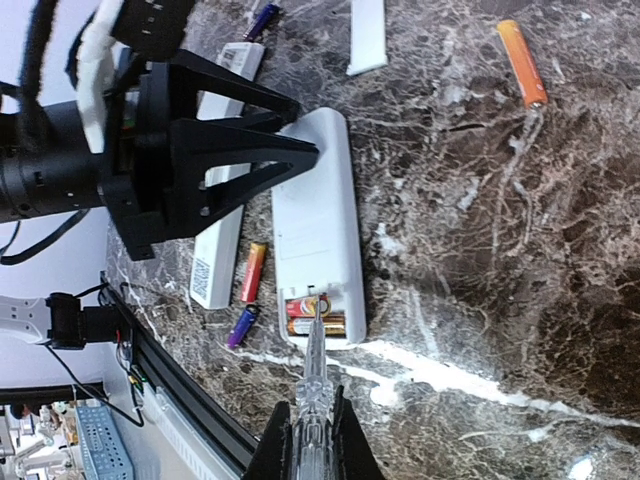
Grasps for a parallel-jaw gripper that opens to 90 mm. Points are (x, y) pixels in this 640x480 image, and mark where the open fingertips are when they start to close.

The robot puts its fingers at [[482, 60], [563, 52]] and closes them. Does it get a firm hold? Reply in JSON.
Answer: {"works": true}

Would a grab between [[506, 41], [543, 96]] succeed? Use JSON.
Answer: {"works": false, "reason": "too_narrow"}

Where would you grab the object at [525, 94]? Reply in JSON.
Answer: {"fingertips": [[492, 78], [557, 56]]}

